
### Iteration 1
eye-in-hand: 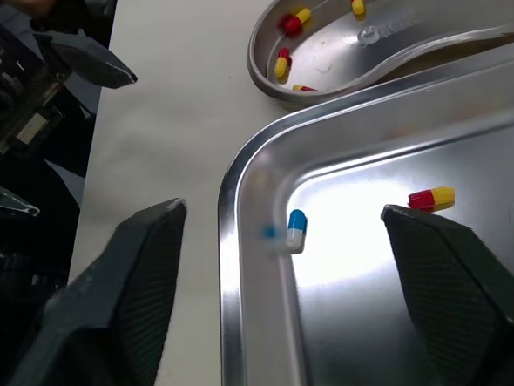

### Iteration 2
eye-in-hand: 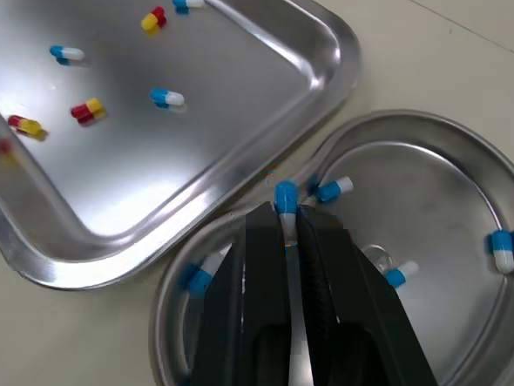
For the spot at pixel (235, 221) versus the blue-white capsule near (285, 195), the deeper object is the spot at pixel (235, 221).
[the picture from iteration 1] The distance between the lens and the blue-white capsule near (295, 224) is 17 cm.
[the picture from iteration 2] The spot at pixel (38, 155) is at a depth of 19 cm.
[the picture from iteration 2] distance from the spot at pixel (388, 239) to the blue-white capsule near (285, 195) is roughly 9 cm
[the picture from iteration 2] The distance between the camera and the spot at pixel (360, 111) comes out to 19 cm.
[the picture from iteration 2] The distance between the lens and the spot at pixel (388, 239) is 17 cm.
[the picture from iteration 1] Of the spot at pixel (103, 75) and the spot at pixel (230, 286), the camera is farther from the spot at pixel (103, 75).
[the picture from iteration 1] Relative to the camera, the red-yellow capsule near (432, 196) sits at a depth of 15 cm.
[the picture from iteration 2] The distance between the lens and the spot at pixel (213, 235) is 15 cm.
